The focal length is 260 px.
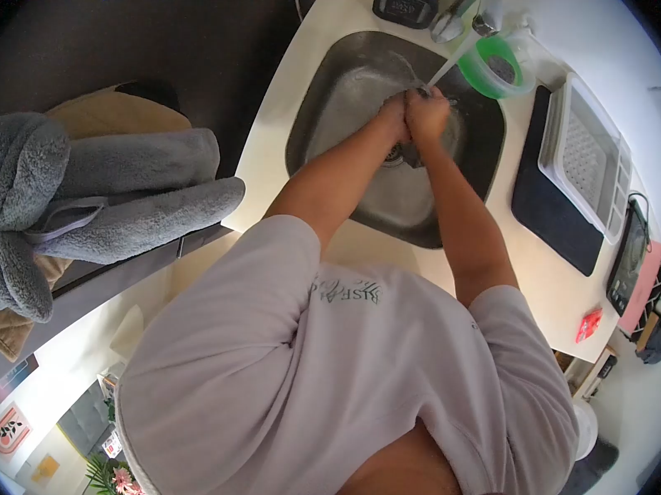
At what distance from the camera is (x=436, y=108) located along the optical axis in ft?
1.090

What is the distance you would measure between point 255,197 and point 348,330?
324 millimetres

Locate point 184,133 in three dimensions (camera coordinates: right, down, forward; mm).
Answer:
(-140, -112, 200)

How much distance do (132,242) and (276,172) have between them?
0.296 meters

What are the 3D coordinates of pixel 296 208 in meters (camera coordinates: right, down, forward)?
(-0.038, -0.045, 0.290)

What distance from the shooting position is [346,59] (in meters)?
0.463

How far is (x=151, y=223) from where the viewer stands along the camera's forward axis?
164 millimetres

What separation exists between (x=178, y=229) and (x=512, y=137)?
0.568 meters

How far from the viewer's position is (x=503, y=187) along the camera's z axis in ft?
1.335

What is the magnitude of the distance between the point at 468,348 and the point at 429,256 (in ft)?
0.935

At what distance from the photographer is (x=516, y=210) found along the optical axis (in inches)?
15.51

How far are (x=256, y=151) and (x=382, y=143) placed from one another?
0.214 meters

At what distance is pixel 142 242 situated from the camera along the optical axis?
16.9 cm

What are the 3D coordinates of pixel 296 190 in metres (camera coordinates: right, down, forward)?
(-0.039, -0.067, 0.293)

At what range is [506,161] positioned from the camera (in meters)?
0.395

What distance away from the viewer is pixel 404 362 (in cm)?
18.8

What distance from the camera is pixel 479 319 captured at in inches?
9.55
